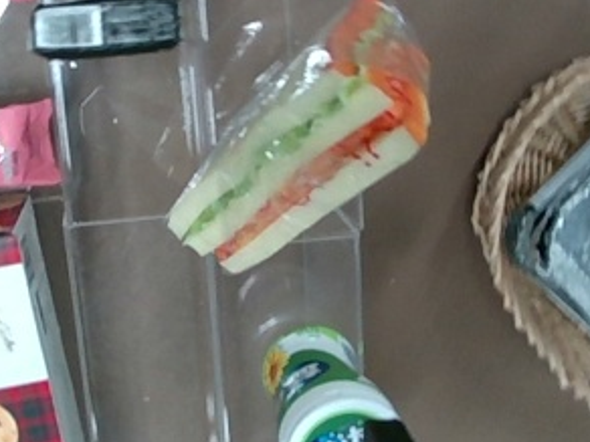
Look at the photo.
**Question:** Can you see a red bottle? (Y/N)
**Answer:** N

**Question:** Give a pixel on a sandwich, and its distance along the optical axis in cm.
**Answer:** (316, 156), 31.0 centimetres

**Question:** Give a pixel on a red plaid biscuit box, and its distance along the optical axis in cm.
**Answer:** (21, 382), 44.5 centimetres

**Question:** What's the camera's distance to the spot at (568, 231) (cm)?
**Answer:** 55.1

